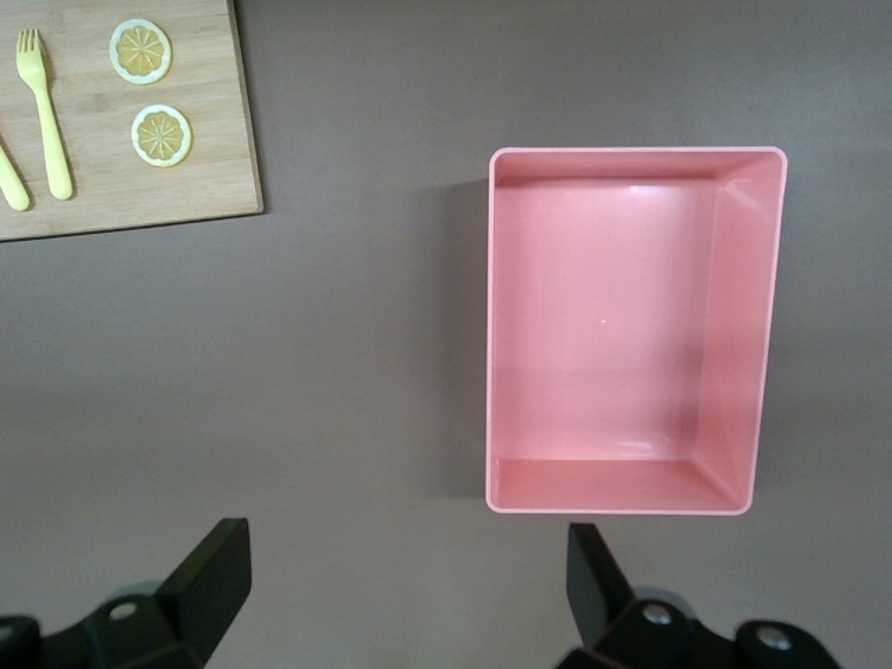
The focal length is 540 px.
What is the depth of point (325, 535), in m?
0.610
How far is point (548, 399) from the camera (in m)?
0.573
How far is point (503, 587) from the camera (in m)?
0.613
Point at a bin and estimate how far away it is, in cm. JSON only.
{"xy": [627, 319], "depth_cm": 55.5}
